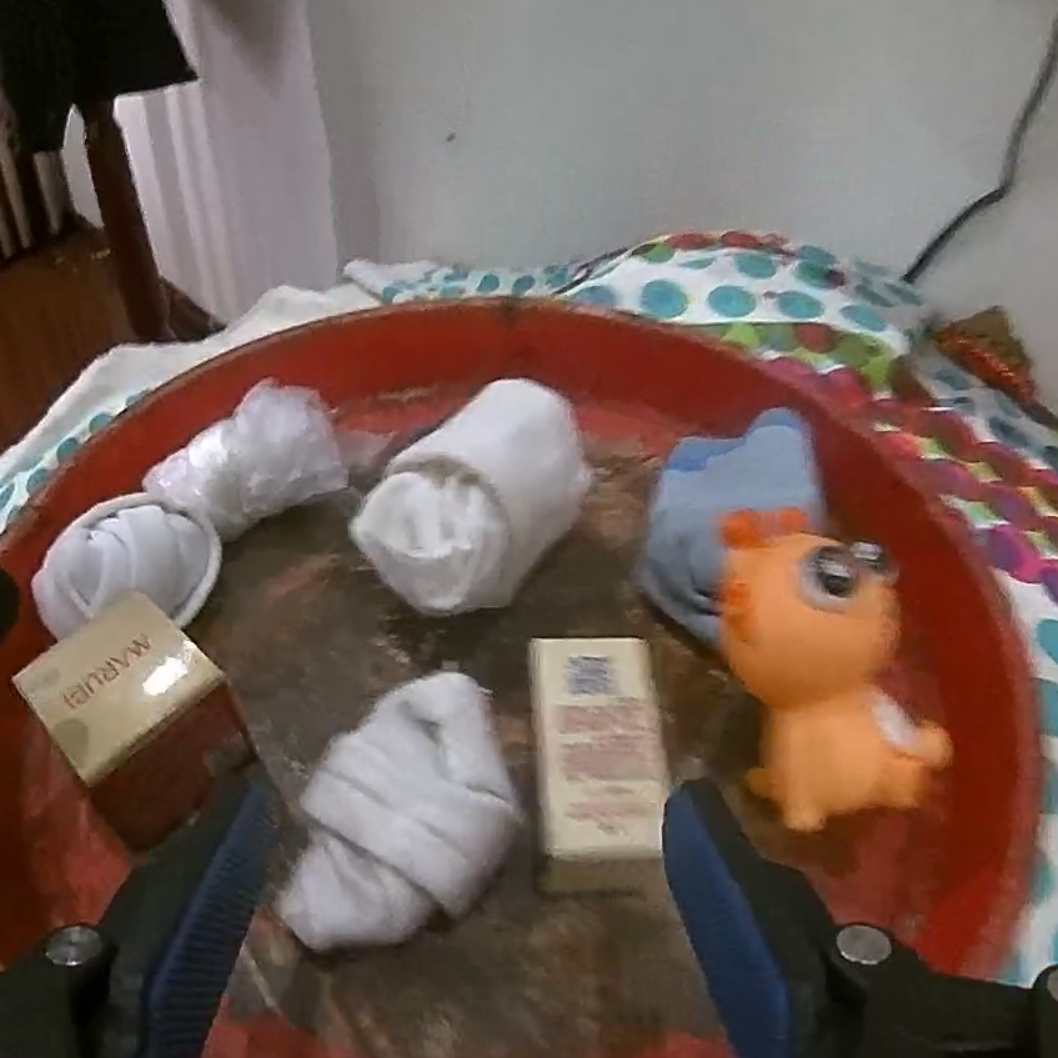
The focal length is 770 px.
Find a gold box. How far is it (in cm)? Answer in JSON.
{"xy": [125, 691], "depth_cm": 17.4}
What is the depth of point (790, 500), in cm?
21.7
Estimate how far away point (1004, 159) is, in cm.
28.5
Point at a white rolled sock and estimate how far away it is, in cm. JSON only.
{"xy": [406, 835], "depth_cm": 16.2}
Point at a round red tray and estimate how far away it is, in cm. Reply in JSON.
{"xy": [962, 622], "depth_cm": 20.6}
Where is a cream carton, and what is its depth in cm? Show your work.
Pixel: (593, 760)
Opposite edges: (535, 777), (668, 771)
Apparent size = √((668 - 535)² + (777 - 771)²) = 133 px
Real size ≈ 3.2 cm
Depth = focal length × real size / apparent size = 770 × 3.2 / 133 = 18.5 cm
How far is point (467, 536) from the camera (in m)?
0.212
